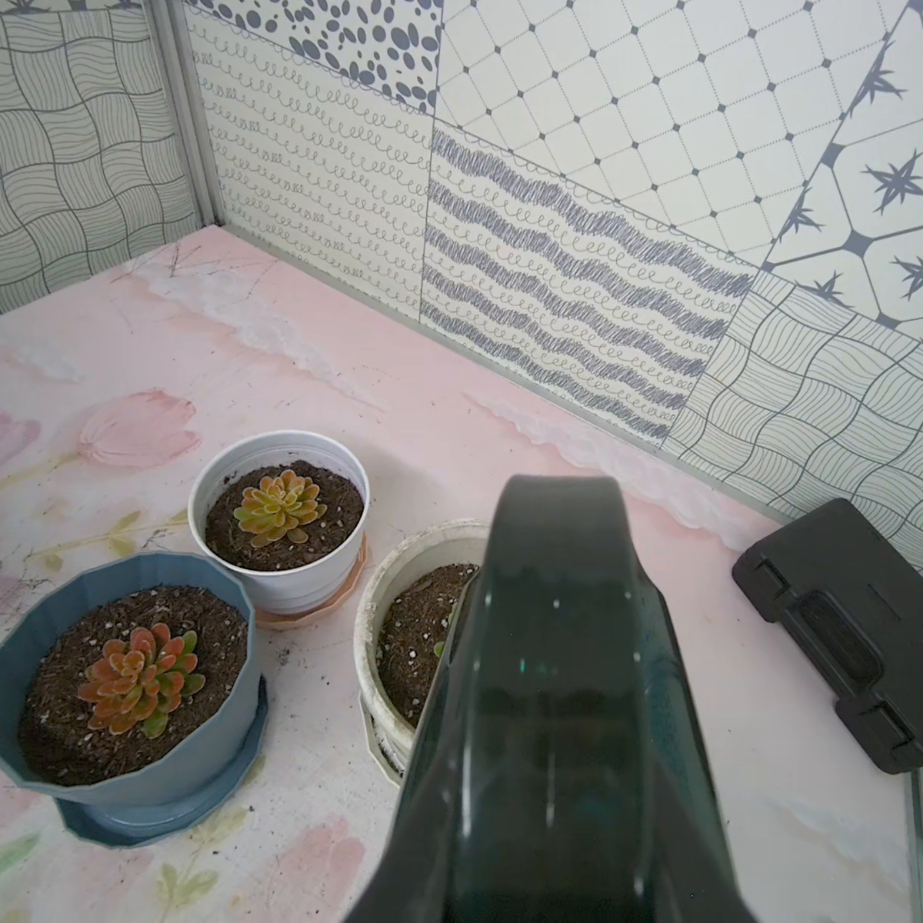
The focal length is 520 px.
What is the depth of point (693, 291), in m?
0.60
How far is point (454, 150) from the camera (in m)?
0.62
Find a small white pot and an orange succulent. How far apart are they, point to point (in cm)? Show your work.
Small white pot: at (293, 591), depth ≈ 40.0 cm
Orange succulent: at (144, 678), depth ≈ 32.1 cm
Difference in the image plane ≈ 6.4 cm
Depth difference = 40.0 − 32.1 = 7.9 cm
Total distance = √(difference in the image plane² + depth difference²) = √(6.4² + 7.9²) = 10.2 cm
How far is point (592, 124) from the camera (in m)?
0.55
